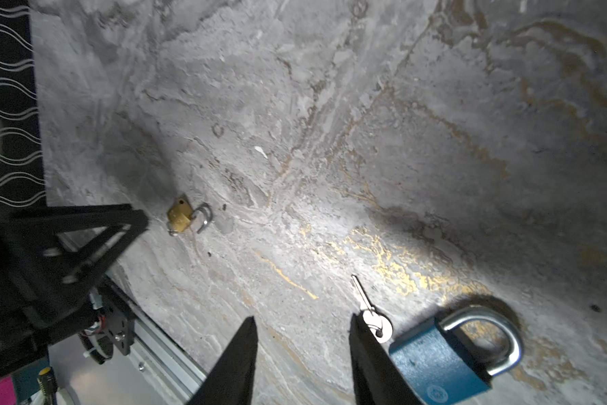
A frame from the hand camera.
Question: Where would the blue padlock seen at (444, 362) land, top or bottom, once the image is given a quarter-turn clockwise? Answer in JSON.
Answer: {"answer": "bottom"}

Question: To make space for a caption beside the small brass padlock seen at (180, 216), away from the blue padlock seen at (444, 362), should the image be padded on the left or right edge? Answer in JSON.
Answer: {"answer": "left"}

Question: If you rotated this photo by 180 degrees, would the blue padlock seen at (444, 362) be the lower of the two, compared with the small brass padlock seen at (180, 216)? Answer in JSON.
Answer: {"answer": "no"}

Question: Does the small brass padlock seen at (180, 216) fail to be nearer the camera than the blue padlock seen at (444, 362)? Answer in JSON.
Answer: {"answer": "yes"}

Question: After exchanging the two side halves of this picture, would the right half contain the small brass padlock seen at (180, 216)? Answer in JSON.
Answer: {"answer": "yes"}

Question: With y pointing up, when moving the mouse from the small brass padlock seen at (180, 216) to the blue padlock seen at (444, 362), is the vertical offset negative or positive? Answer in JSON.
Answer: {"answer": "negative"}

